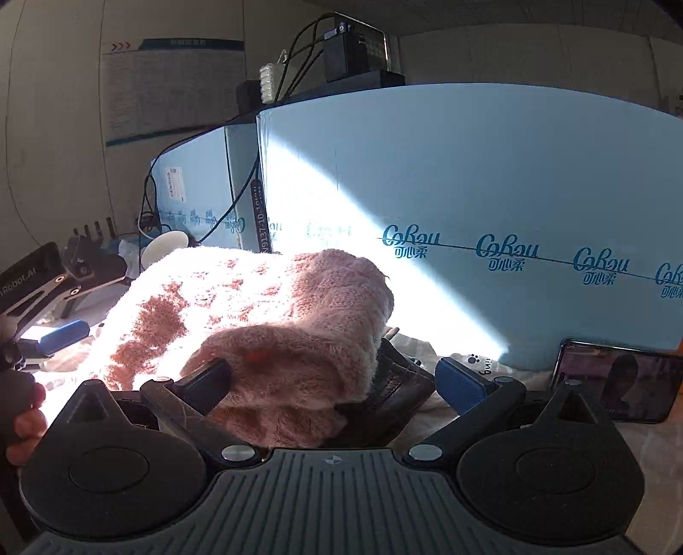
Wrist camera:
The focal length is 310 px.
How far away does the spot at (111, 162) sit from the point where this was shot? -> Approximately 61.1 inches
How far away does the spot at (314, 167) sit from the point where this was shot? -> Approximately 11.2 inches
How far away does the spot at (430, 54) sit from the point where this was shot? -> Approximately 121.5 inches
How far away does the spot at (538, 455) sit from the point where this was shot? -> Approximately 1.9 inches
